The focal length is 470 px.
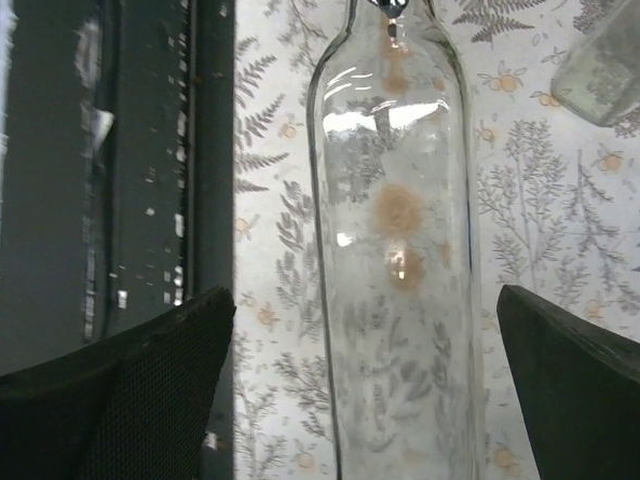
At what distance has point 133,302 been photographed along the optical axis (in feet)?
1.049

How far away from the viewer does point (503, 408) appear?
0.299 m

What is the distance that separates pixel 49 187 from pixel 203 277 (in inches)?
4.71

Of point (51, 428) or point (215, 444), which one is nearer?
point (51, 428)

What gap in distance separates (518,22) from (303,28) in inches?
6.27

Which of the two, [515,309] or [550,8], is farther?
[550,8]

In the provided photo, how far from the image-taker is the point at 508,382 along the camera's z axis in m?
0.301

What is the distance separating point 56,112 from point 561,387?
0.354 metres

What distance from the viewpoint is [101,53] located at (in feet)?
1.123

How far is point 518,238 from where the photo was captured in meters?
0.313

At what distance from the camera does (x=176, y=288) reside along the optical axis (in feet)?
1.050

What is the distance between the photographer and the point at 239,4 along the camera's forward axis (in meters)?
0.345

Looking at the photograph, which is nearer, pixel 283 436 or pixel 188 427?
pixel 188 427

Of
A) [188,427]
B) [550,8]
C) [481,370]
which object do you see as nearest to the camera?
[188,427]

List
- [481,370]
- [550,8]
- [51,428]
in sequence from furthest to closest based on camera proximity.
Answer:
1. [550,8]
2. [481,370]
3. [51,428]

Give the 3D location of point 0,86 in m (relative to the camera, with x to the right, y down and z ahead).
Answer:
(-0.217, -0.105, 0.341)

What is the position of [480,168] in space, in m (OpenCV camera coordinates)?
(0.114, -0.050, 0.320)

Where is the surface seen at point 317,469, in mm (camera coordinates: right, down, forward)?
(-1, 148, 301)

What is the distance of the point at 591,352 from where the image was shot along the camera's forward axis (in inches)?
3.33

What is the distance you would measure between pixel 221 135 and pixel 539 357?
0.274m

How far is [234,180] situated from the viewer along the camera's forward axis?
0.329m

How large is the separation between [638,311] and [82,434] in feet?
1.127

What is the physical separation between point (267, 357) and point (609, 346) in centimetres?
24.9
